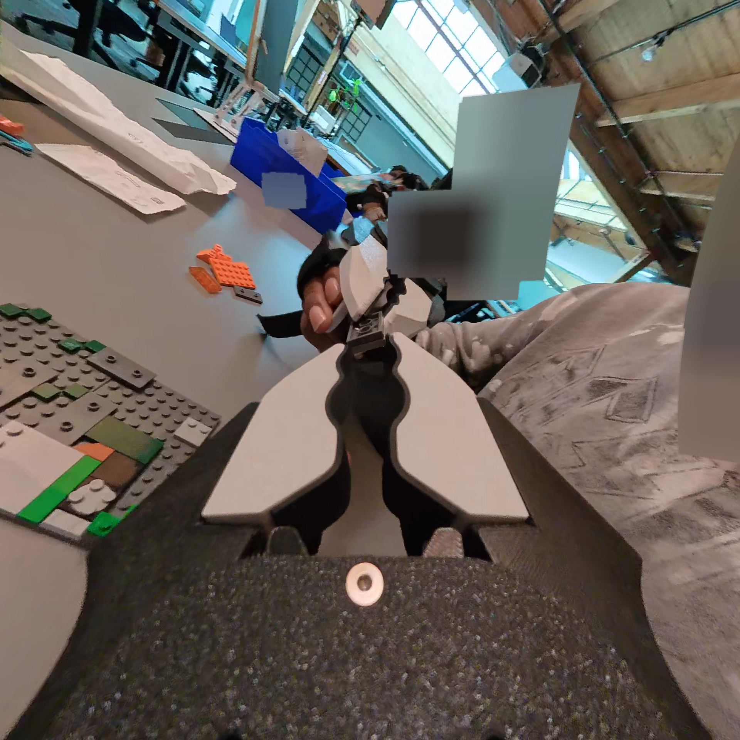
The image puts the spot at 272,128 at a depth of 490.1 centimeters.
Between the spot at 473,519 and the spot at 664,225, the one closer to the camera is the spot at 473,519.
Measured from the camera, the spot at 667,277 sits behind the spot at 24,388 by 461.9 centimeters.
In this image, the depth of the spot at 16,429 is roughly 14.0 centimeters.
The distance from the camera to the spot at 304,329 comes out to 24.6 centimeters.
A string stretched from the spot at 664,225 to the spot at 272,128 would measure 607.4 centimeters.
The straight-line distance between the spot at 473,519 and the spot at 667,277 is 671.0 centimeters.
